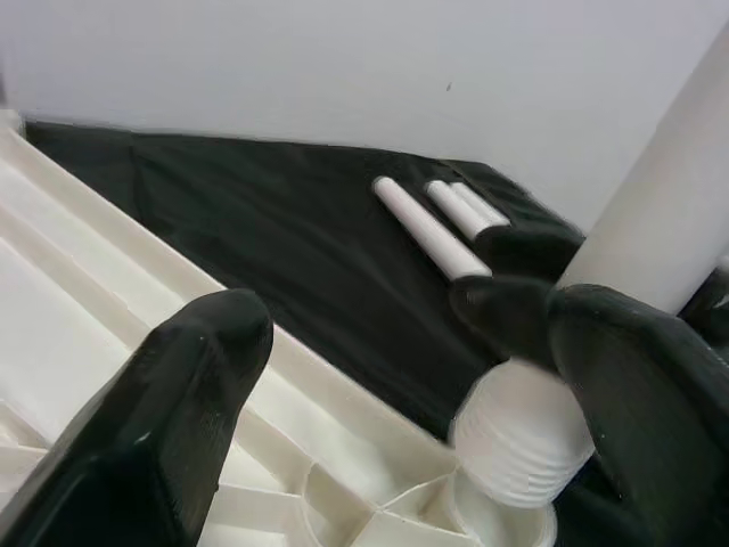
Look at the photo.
Q: The spot at (333,406) vs the spot at (686,415), which is nearer the lens?
A: spot at (686,415)
Q: Figure out the depth difference between the spot at (204,90) and the closer spot at (314,497)
Give it in centimeters. Digits only.
A: 28.6
Q: Between the spot at (571,308) and the spot at (289,177), which is nearer the lens?
A: spot at (571,308)
Q: Depth to the spot at (44,145), please. Give it in centimeters. Digits only.
A: 38.9
Q: Between the spot at (289,177) and the spot at (571,308), what's the distance? Give it in centimeters. Digits only.
A: 43.1
Q: If you stretched a string from the spot at (204,90) straight to the spot at (686,415), how long would it be? Give it in centimeters. Digits only.
A: 52.4
